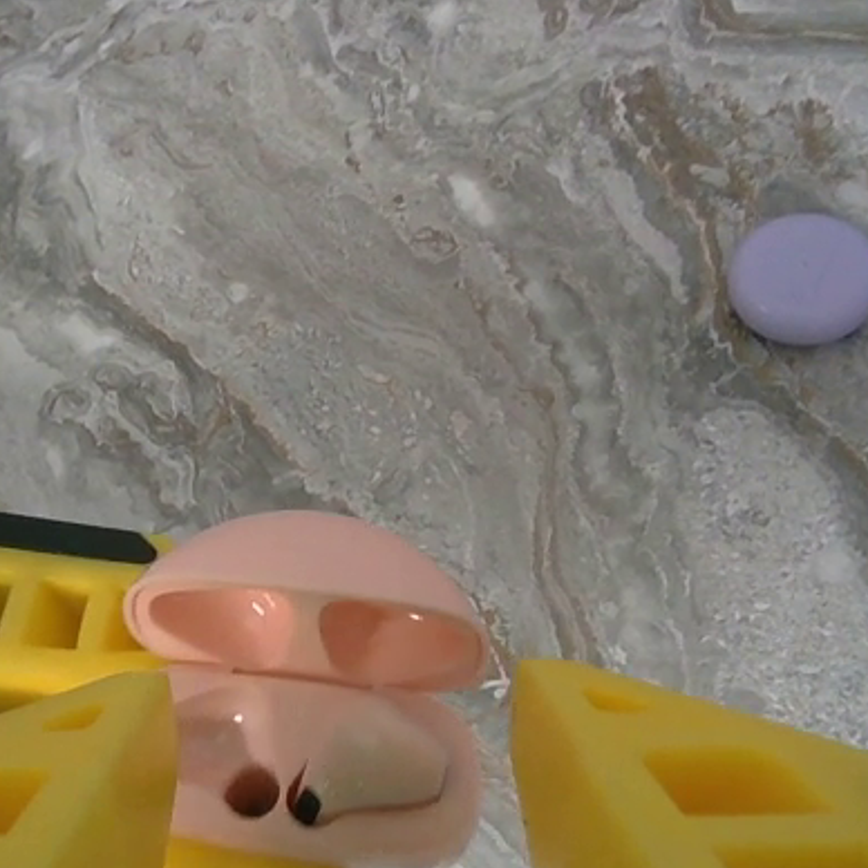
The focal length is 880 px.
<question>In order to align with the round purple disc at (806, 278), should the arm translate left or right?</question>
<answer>Right</answer>
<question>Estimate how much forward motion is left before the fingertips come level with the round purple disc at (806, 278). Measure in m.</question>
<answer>0.219 m</answer>
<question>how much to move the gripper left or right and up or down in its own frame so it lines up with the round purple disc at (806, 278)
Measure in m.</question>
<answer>Right: 0.163 m, down: 0.031 m</answer>
